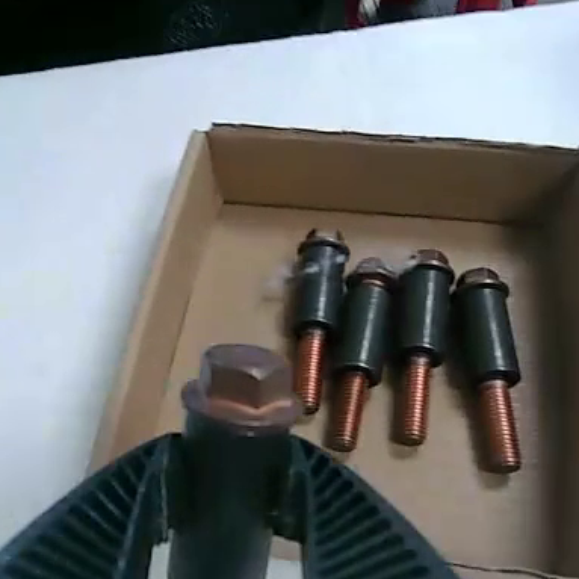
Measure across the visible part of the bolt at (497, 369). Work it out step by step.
True size ≈ 1.7 cm
Edge pixels: (469, 374), (518, 367)
Size in pixels = √((518 - 469)² + (374 - 367)²) = 49 px
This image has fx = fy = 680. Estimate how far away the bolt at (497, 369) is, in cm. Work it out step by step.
Distance from the camera = focal length · true size / size in pixels = 680 · 1.7 / 49 = 23.6 cm
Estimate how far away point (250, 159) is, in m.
0.29
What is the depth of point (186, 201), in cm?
27.7
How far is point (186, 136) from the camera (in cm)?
35.5
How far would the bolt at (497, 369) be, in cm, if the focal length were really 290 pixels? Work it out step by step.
Distance from the camera = focal length · true size / size in pixels = 290 · 1.7 / 49 = 10.1 cm
